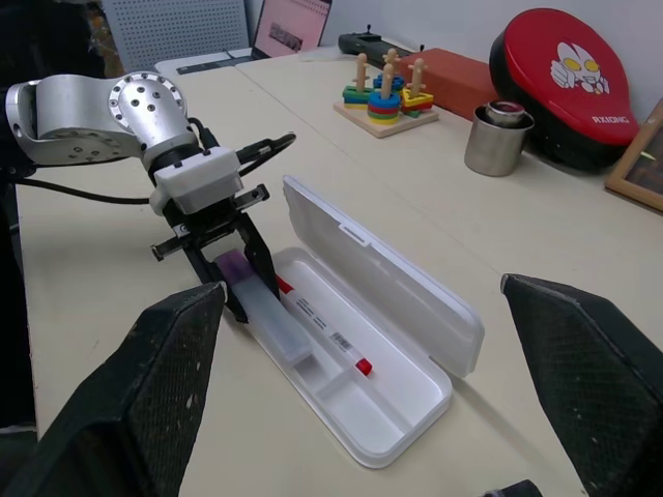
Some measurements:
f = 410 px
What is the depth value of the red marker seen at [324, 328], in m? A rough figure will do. I'd say 0.34 meters.
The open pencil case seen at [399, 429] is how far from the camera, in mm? Roughly 280 millimeters.
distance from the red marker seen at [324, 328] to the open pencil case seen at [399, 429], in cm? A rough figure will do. 10 centimeters or so.
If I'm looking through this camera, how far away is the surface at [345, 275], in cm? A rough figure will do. Maybe 35 centimeters.
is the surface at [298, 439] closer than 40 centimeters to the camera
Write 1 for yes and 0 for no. 1
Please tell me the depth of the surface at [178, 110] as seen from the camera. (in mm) It's 305 millimeters away.
